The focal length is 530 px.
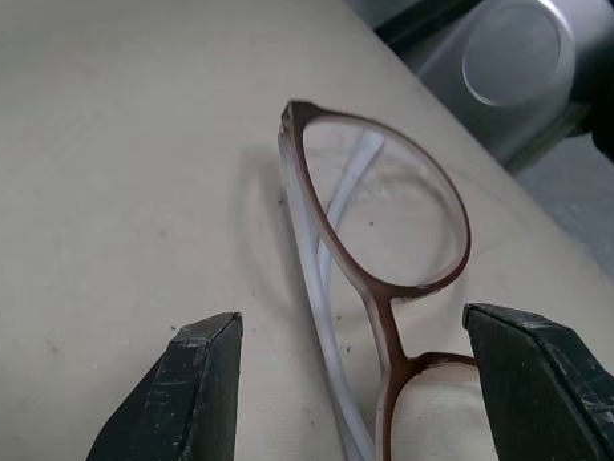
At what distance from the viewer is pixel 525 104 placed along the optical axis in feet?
0.925

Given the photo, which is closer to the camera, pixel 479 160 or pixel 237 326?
pixel 237 326

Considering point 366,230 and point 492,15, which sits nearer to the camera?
point 366,230

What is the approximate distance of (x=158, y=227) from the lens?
167 mm

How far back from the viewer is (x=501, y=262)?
158 mm

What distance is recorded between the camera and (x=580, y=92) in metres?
0.282

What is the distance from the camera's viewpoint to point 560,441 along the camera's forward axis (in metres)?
0.069

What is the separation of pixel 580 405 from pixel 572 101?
10.25 inches

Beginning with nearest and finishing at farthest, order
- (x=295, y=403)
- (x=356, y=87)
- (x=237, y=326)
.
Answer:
(x=237, y=326), (x=295, y=403), (x=356, y=87)

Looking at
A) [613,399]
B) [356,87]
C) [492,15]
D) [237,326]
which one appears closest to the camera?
[613,399]

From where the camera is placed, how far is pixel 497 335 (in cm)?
9.2

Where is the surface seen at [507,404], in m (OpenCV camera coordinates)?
(0.033, 0.029, 0.085)

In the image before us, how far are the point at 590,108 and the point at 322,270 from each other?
22.8 centimetres

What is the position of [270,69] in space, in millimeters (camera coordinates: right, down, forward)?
(-13, -57, 190)

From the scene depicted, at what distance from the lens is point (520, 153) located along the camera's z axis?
302mm

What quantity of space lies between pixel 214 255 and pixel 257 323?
26 mm

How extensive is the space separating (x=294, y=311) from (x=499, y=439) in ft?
0.247

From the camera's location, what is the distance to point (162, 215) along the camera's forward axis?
0.552ft

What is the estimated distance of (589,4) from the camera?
270mm

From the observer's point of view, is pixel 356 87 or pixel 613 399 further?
pixel 356 87

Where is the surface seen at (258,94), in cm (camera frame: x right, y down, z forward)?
(-1.7, -4.7, 18.6)

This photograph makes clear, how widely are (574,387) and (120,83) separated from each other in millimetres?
177

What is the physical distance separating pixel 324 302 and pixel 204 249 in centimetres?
4.3
